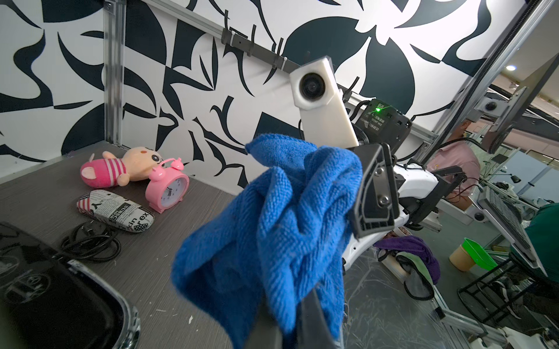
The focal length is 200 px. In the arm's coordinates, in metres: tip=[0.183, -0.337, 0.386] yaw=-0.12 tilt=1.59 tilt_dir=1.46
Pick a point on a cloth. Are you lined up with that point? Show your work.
Cloth: pixel (272, 230)
Going straight down, the gripper lands at: (285, 278)
Offset right in the picture: about -0.018 m
Offset up in the picture: about -0.010 m, ignoring height (the point only appears above the landing spot because of the viewpoint)
Picture right, in the arm's axes = (cos(yaw), sin(yaw)) = (cos(-0.12), sin(-0.12)) = (0.993, -0.120)
Picture up, in the arm's axes = (-sin(yaw), cos(yaw)) = (0.120, 0.993)
Move = offset right * picture right + offset up * picture up = -0.018 * (0.993, -0.120) + (-0.010) * (0.120, 0.993) = (-0.019, -0.008) m
Goal = tip + move = (0.183, -0.337) + (-0.019, -0.008) = (0.164, -0.345) m
Length of the move = sqrt((-0.019)^2 + (-0.008)^2) = 0.021 m
Lined up (within 0.02 m)? 0.021 >= 0.02, so no
